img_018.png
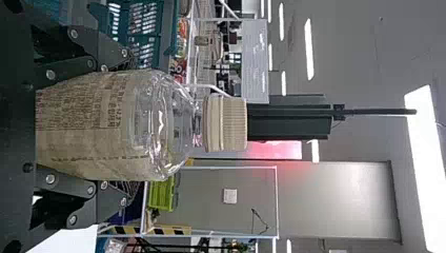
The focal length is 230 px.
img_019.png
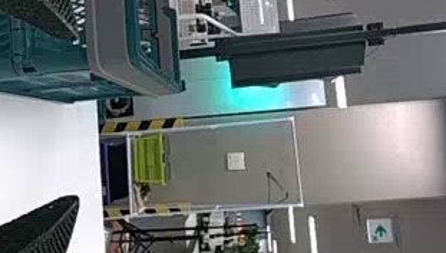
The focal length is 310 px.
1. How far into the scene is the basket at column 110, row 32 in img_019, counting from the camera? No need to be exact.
0.3 meters, roughly.
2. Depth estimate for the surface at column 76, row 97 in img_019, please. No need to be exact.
It's about 0.6 meters away.
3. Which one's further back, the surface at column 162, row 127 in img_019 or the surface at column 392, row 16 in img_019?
The surface at column 392, row 16 in img_019.
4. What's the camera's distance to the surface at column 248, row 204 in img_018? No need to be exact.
2.2 meters or so.
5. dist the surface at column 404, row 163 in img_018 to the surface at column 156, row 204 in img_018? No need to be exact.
Around 2.2 meters.
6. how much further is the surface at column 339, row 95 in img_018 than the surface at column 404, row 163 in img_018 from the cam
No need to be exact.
By about 1.4 meters.
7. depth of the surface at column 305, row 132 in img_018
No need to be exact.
I'd say 1.6 meters.
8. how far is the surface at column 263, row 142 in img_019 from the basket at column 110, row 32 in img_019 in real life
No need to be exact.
Roughly 2.1 meters.
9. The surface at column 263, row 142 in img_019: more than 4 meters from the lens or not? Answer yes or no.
no
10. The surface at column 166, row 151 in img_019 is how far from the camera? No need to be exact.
2.2 meters or so.
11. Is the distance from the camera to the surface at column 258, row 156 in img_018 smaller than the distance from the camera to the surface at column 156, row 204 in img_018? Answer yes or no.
no
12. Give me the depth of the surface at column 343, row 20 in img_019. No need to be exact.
Somewhere near 1.7 meters.
